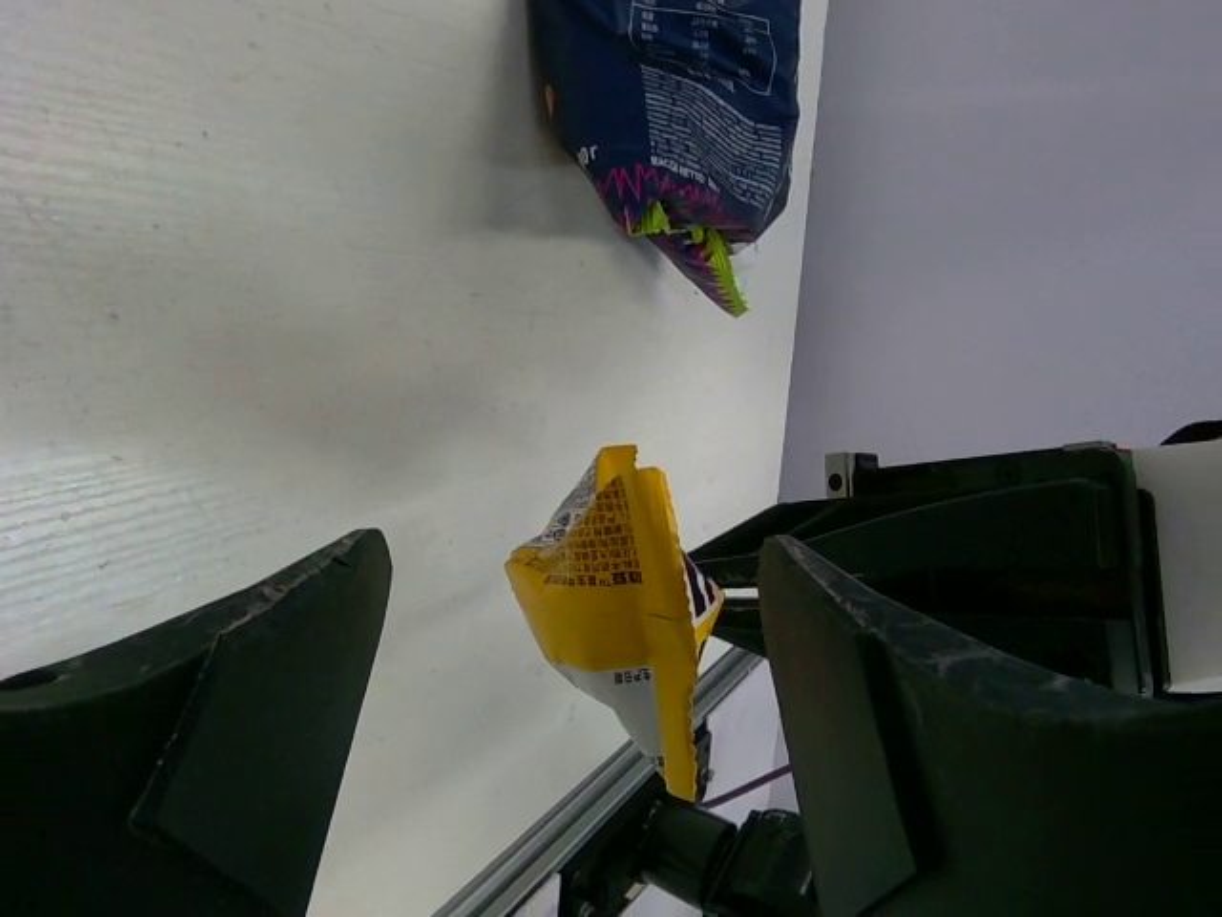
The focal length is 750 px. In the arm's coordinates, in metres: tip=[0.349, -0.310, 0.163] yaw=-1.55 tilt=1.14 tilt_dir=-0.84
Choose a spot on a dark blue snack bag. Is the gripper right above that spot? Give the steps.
Dark blue snack bag: pixel (678, 96)
Going straight down, the gripper lands at: (172, 459)
Error right in the picture ≈ 0.174 m
Error up in the picture ≈ 0.122 m
Picture right, in the arm's axes = (cos(yaw), sin(yaw)) = (cos(-1.55), sin(-1.55)) = (0.021, -1.000)
Picture up, in the arm's axes = (-sin(yaw), cos(yaw)) = (1.000, 0.021)
Move = error right * picture right + error up * picture up = 0.174 * (0.021, -1.000) + 0.122 * (1.000, 0.021) = (0.126, -0.171) m
Goal = tip + move = (0.349, -0.310) + (0.126, -0.171) = (0.475, -0.481) m
Length of the move = sqrt(0.126^2 + (-0.171)^2) = 0.212 m
Lined up (within 0.02 m)? 0.212 >= 0.02, so no
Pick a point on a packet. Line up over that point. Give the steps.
Packet: pixel (621, 574)
Going straight down, the gripper lands at: (172, 459)
Error right in the picture ≈ 0.009 m
Error up in the picture ≈ -0.006 m
Picture right, in the arm's axes = (cos(yaw), sin(yaw)) = (cos(-1.55), sin(-1.55)) = (0.021, -1.000)
Picture up, in the arm's axes = (-sin(yaw), cos(yaw)) = (1.000, 0.021)
Move = error right * picture right + error up * picture up = 0.009 * (0.021, -1.000) + (-0.006) * (1.000, 0.021) = (-0.006, -0.009) m
Goal = tip + move = (0.349, -0.310) + (-0.006, -0.009) = (0.343, -0.319) m
Length of the move = sqrt((-0.006)^2 + (-0.009)^2) = 0.011 m
Already lined up (within 0.02 m)? 0.011 < 0.02, so yes
